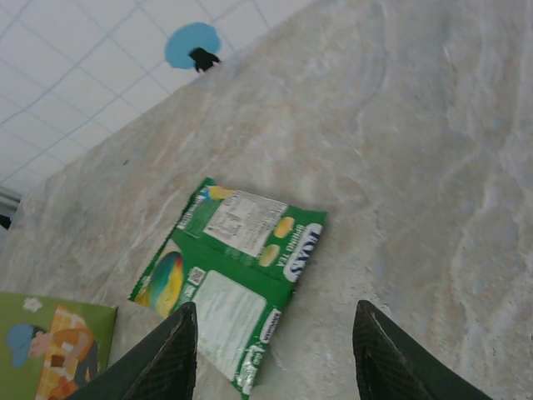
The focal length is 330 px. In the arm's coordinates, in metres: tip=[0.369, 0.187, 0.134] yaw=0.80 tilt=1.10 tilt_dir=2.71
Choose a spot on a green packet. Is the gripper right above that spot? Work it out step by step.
Green packet: pixel (233, 275)
Where the gripper would land: (397, 356)
Error right in the image ≈ -0.098 m
Error up in the image ≈ 0.057 m
Image right, in the arm's axes = (cos(yaw), sin(yaw)) = (cos(0.80), sin(0.80)) = (0.697, 0.717)
Image up, in the arm's axes = (-sin(yaw), cos(yaw)) = (-0.717, 0.697)
Move = error right · image right + error up · image up = -0.098 · (0.697, 0.717) + 0.057 · (-0.717, 0.697) = (-0.109, -0.031) m
Target = tip + move = (0.369, 0.187) + (-0.109, -0.031) = (0.260, 0.156) m
Distance to move = √((-0.109)² + (-0.031)²) = 0.113 m
Lined up (within 0.02 m)? 0.113 ≥ 0.02, so no
